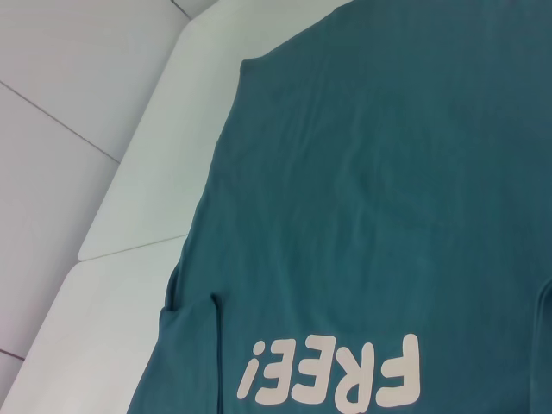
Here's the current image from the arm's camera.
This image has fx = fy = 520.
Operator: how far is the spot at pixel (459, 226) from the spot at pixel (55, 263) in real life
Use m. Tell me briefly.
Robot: 0.739 m or so.
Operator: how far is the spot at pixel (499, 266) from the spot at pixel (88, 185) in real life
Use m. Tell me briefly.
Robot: 0.798 m or so.
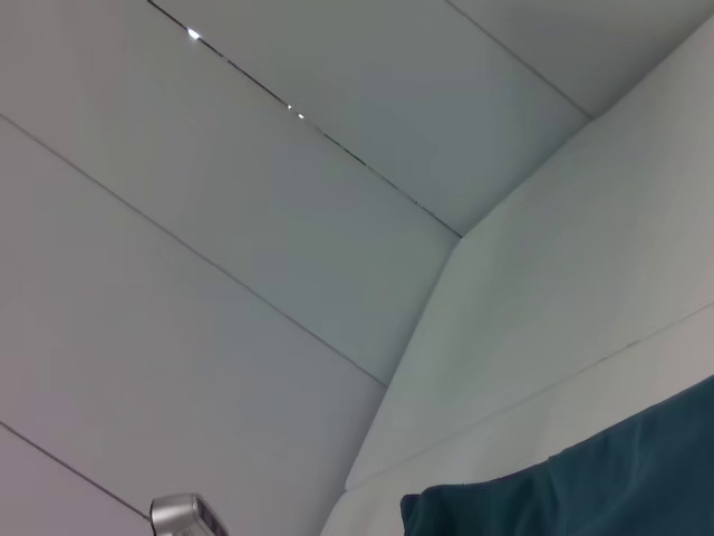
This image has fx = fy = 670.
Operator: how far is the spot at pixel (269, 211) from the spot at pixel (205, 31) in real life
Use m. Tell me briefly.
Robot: 0.350 m or so.
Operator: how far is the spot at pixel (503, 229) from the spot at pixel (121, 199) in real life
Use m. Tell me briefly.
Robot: 0.648 m or so.
